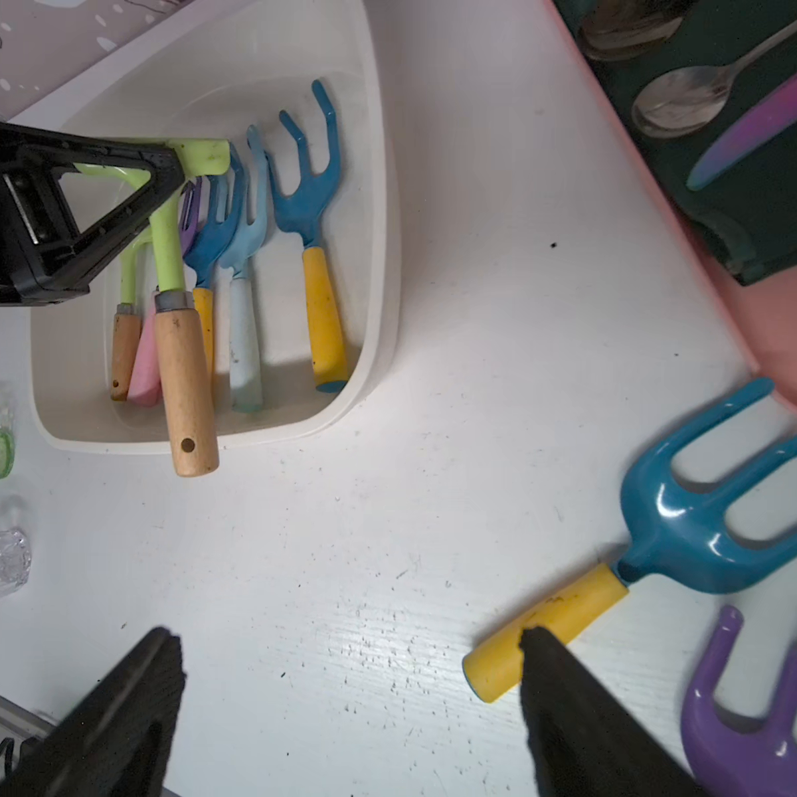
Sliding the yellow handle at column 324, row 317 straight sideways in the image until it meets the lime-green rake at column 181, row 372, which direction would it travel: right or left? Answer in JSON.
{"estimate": "left"}
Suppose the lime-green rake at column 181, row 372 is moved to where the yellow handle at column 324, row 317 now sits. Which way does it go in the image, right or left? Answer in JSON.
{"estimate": "right"}
